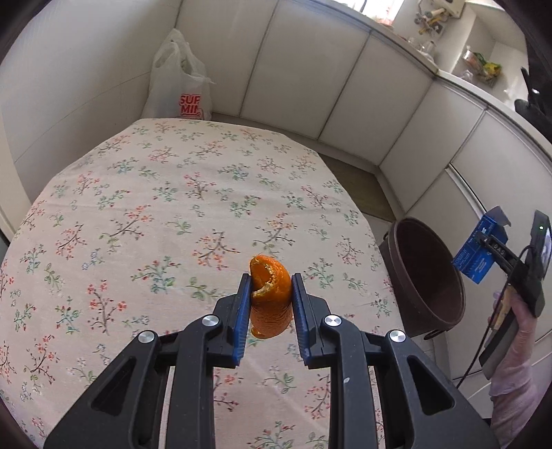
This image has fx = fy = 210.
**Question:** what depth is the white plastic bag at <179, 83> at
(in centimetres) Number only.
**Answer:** 58.2

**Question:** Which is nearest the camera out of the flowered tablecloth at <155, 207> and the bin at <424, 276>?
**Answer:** flowered tablecloth

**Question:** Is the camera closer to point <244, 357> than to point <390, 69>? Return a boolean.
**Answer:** true

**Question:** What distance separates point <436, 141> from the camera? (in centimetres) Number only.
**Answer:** 65.8

